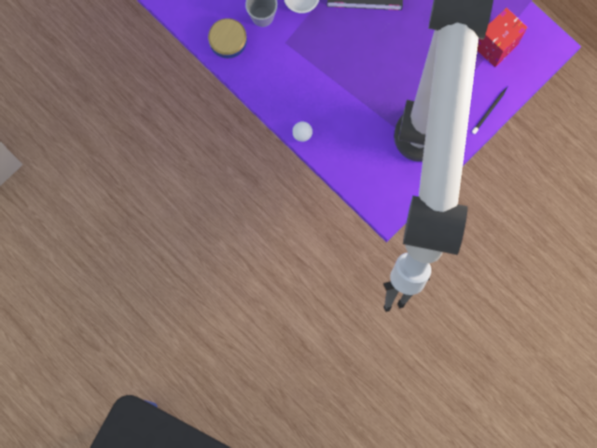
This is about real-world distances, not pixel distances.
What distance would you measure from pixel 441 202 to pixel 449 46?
0.864 feet

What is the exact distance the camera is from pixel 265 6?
2715 mm

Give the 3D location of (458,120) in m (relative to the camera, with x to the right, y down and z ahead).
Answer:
(0.271, -0.175, 2.057)

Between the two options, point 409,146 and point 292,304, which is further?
point 292,304

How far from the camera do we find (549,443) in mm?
3316

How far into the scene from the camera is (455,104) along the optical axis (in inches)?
80.72

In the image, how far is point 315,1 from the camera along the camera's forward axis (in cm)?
270.9

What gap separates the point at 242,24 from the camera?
268.5cm

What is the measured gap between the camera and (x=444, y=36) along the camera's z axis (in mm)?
2049

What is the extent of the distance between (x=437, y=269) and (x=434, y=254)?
1294mm

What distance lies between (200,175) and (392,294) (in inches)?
51.32

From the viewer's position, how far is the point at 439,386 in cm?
334.5

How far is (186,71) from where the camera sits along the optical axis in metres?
3.51

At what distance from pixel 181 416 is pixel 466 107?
1.58 metres

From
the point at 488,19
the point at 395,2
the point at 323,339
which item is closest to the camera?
the point at 488,19

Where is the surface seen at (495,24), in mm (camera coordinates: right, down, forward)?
(421, -425, 2591)

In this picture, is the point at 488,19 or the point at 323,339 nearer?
the point at 488,19
